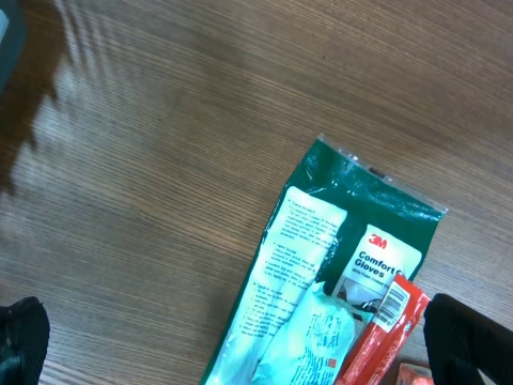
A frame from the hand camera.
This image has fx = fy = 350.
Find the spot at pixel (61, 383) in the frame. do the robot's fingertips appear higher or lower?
The robot's fingertips are higher in the frame.

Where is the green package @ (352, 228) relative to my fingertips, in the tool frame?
It's 0.084m to the right, 0.072m down and 0.162m forward in the gripper's frame.

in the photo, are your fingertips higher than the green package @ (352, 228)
No.

